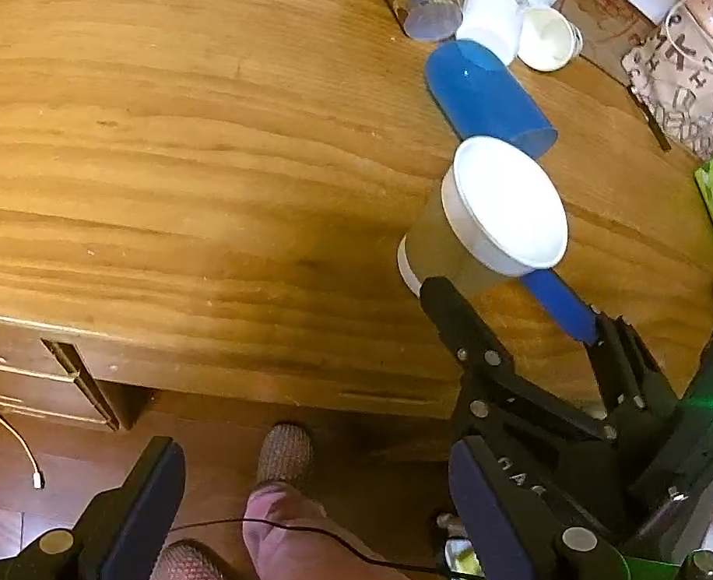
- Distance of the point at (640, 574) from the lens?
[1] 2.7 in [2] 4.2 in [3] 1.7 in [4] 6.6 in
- 1
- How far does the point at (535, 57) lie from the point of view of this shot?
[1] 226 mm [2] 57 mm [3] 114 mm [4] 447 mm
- 4
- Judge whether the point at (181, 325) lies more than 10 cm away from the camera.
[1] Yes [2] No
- 1
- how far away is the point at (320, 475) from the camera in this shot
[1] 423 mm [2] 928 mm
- 2
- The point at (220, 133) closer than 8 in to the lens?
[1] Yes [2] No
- 2
